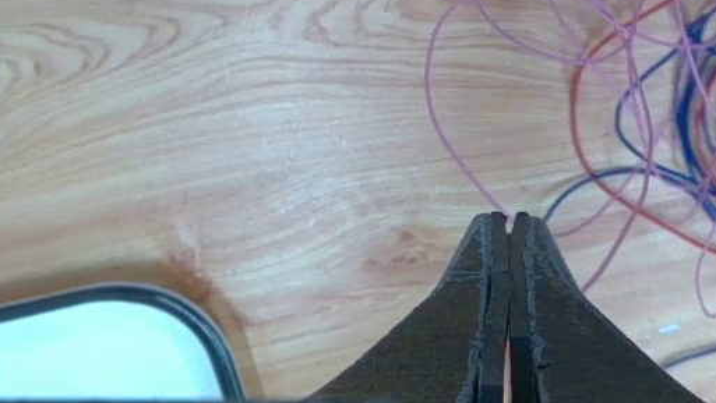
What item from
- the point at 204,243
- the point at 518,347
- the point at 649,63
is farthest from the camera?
the point at 204,243

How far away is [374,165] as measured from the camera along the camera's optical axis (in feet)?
1.25

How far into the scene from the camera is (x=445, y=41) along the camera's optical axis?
1.187ft

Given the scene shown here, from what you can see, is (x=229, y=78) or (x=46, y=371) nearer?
(x=229, y=78)

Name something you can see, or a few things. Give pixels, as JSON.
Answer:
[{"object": "thin pink cable", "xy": [430, 99]}]

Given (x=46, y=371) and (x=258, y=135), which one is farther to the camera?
(x=46, y=371)

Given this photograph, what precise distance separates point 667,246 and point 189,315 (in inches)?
7.97

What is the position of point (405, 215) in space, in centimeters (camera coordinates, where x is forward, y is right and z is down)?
(38.6, 2.1, 0.5)

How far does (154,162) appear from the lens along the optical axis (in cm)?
38.4

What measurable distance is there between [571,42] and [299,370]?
0.18 meters

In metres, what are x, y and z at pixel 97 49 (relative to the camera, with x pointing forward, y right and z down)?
(0.371, -0.100, -0.060)

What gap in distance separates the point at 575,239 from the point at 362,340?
10.2 cm

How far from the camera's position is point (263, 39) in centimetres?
36.6

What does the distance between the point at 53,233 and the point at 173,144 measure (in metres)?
0.06

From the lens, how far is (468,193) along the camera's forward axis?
381 mm

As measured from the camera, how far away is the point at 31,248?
1.308 ft

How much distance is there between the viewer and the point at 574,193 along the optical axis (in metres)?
0.38

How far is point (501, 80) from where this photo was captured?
365mm
